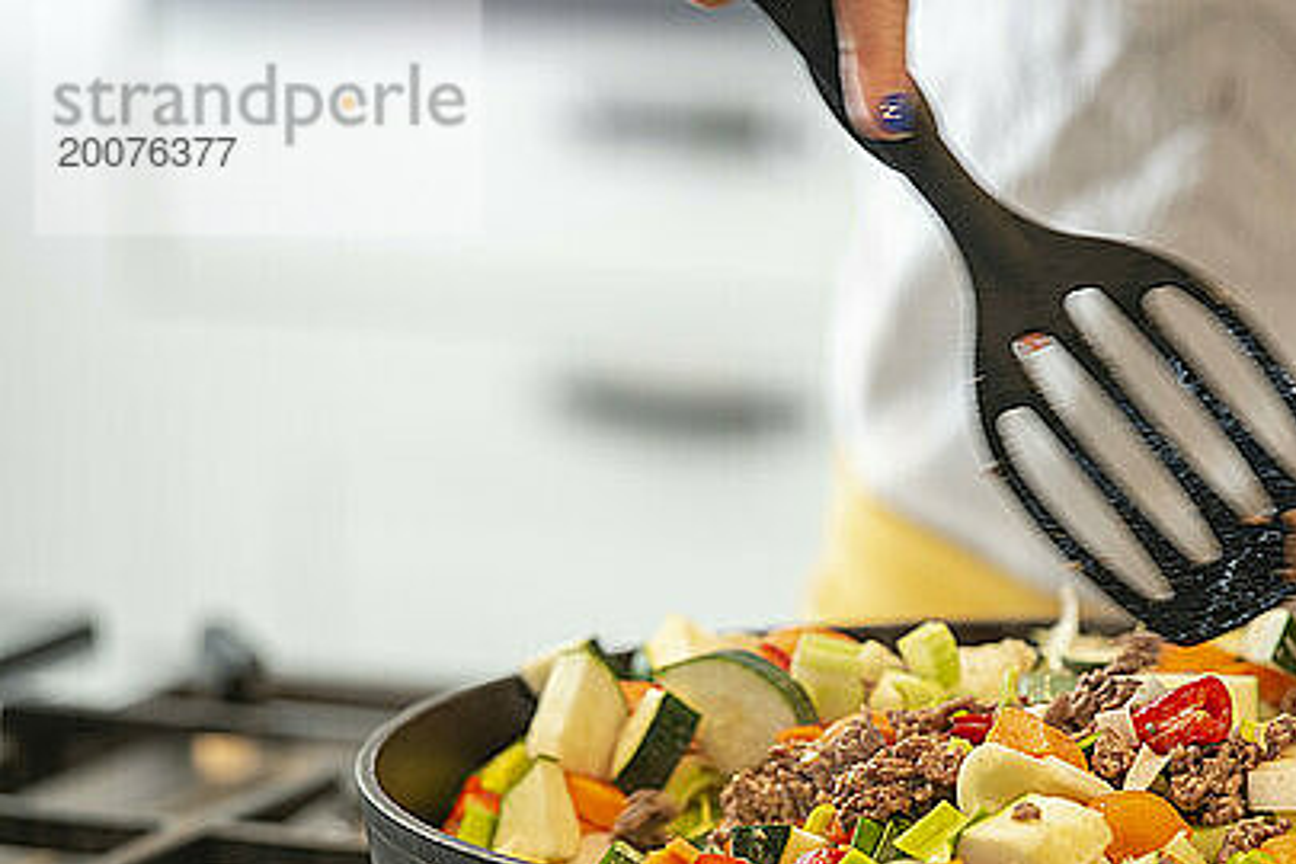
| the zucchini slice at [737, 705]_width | 4cm |
